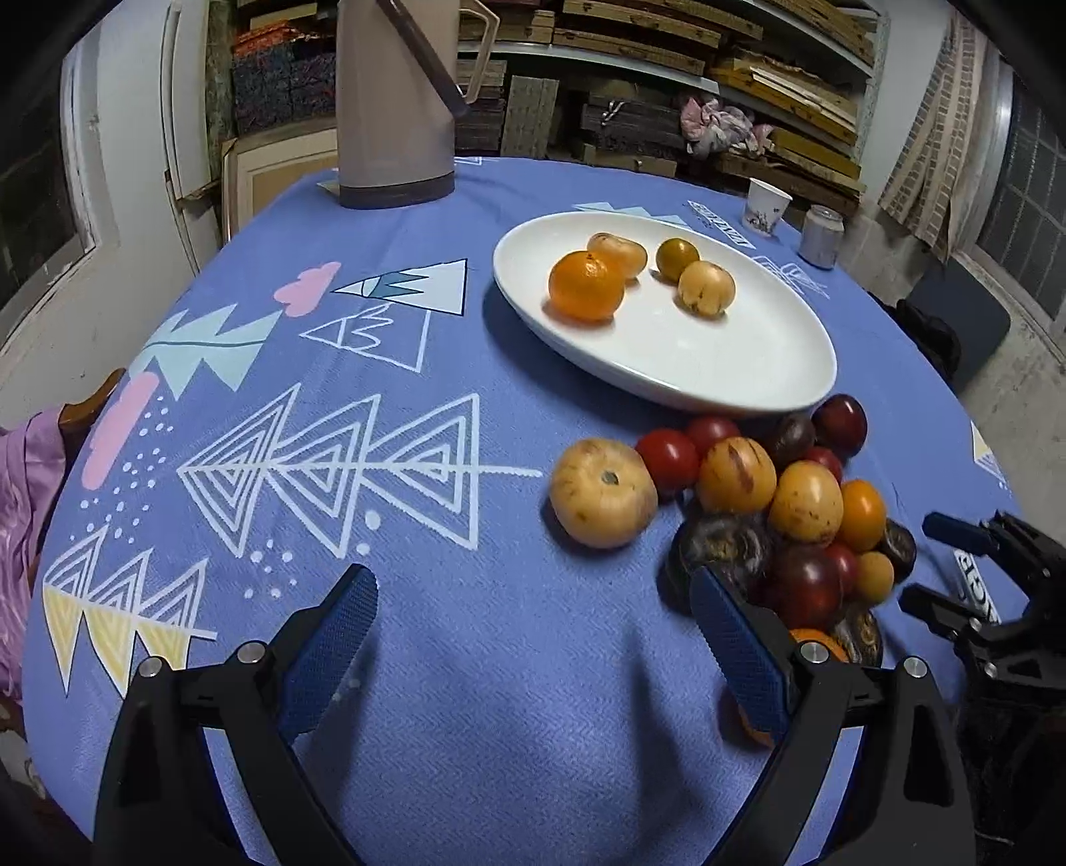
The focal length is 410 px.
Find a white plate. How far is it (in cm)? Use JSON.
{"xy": [733, 347], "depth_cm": 26.5}
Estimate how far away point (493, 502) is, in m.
0.175
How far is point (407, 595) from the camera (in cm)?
14.5
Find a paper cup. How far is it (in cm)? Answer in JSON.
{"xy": [767, 207], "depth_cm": 46.8}
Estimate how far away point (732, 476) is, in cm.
15.6
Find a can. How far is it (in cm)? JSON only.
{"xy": [821, 237], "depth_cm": 43.4}
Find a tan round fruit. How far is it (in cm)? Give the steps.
Position in the image: (603, 491)
Edge pixels: (578, 441), (625, 545)
Apparent span = √((625 - 578)² + (545 - 441)²) = 114 px
Physical span ≈ 4.5 cm
Distance = focal length · physical span / apparent span = 410 · 4.5 / 114 = 16.2 cm
